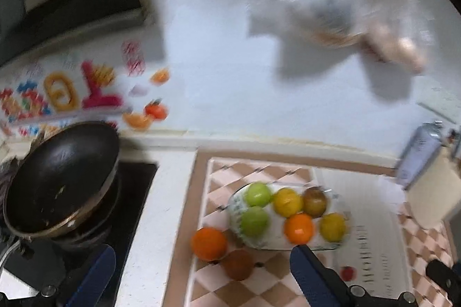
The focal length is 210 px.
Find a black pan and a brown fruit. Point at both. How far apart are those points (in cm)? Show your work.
Black pan: at (60, 177), depth ~ 44.5 cm
Brown fruit: at (238, 264), depth ~ 32.6 cm
Offset across the image ~ 43.3 cm
Depth offset = 44.5 - 32.6 = 11.9 cm
Total distance = sqrt(offset across the image**2 + depth offset**2) = sqrt(43.3**2 + 11.9**2) = 44.9 cm
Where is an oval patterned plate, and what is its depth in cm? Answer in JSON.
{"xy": [234, 215], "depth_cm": 41.8}
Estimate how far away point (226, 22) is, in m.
0.313
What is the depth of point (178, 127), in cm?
53.7
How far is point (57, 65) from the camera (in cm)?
39.5
